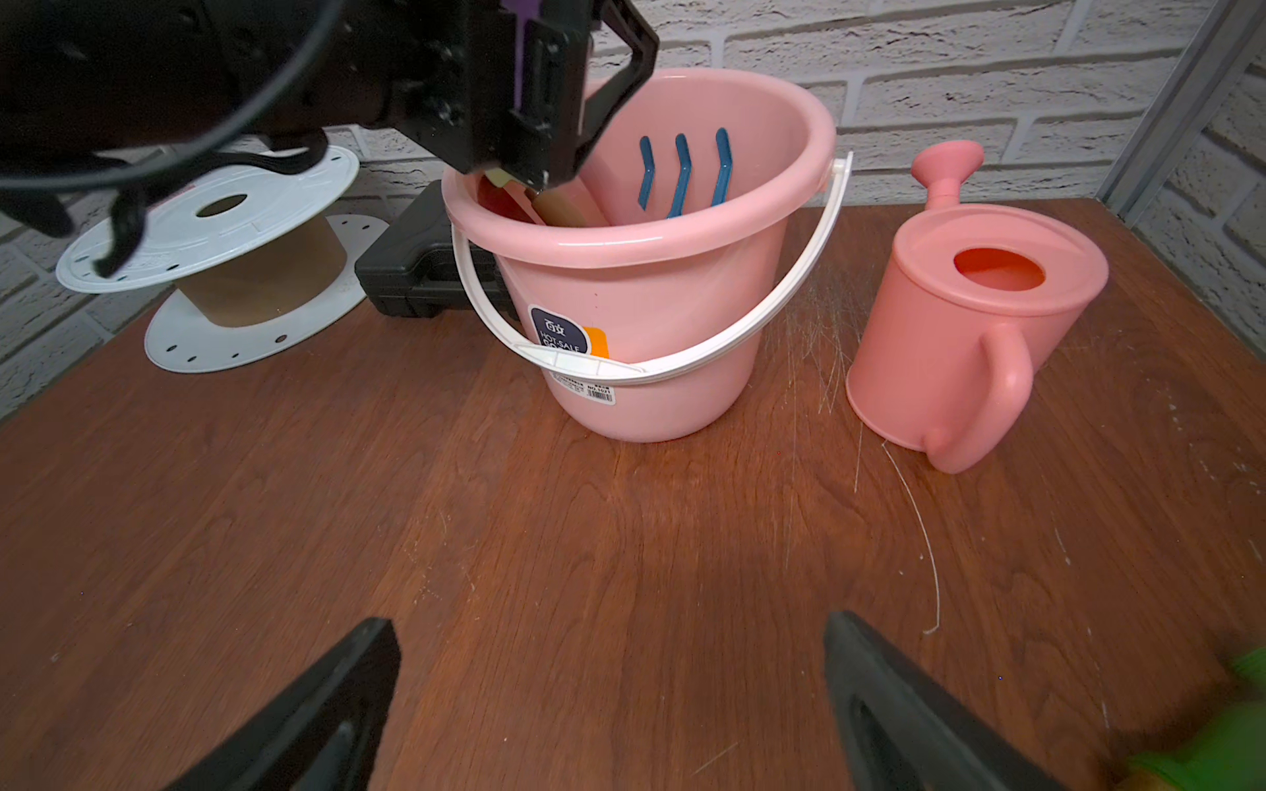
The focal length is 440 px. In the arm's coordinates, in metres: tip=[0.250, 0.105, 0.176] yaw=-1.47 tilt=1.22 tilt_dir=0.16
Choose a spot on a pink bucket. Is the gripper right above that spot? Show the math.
Pink bucket: pixel (650, 230)
Where the gripper would land: (667, 753)
Offset right in the image ~ 0.015 m (measured parallel to the ground, though from here the point appears left of the landing spot)
Offset up in the image ~ 0.136 m
Image right, in the arm's axes = (cos(yaw), sin(yaw)) = (cos(-1.47), sin(-1.47)) = (0.101, -0.995)
Image up, in the arm's axes = (-sin(yaw), cos(yaw)) = (0.995, 0.101)
Move = offset right * image right + offset up * image up = 0.015 * (0.101, -0.995) + 0.136 * (0.995, 0.101) = (0.137, -0.001) m
Target = tip + move = (0.250, 0.105) + (0.137, -0.001) = (0.387, 0.104) m
Distance to move = sqrt(0.137**2 + (-0.001)**2) = 0.137 m
Lined up (within 0.02 m)? 0.137 >= 0.02, so no
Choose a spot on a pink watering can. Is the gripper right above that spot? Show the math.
Pink watering can: pixel (972, 321)
Where the gripper would land: (667, 753)
Offset right in the image ~ 0.172 m
Offset up in the image ~ 0.150 m
Image right, in the arm's axes = (cos(yaw), sin(yaw)) = (cos(-1.47), sin(-1.47)) = (0.101, -0.995)
Image up, in the arm's axes = (-sin(yaw), cos(yaw)) = (0.995, 0.101)
Move = offset right * image right + offset up * image up = 0.172 * (0.101, -0.995) + 0.150 * (0.995, 0.101) = (0.167, -0.156) m
Target = tip + move = (0.250, 0.105) + (0.167, -0.156) = (0.417, -0.051) m
Distance to move = sqrt(0.167**2 + (-0.156)**2) = 0.229 m
Lined up (within 0.02 m)? 0.229 >= 0.02, so no
